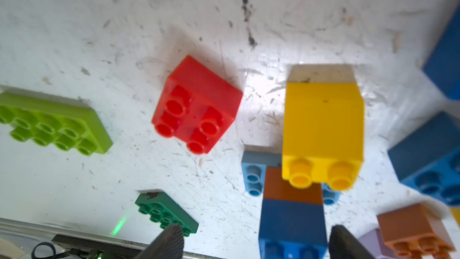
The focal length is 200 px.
<question>How far left or right of the fingertips is the blue brick at (450, 162)?</question>
<answer>right 0.080 m</answer>
<question>Quick one: lateral offset from the jaws to the brown brick at (415, 233)?</question>
<answer>right 0.102 m</answer>
<question>Tell me the along-axis distance from the gripper's tips to the brown brick at (415, 233).</question>
<answer>0.020 m</answer>
<question>In the gripper's frame of reference, is the blue brick at (450, 162) up or down from the jaws' axis, and how much?</question>
<answer>up 0.039 m</answer>
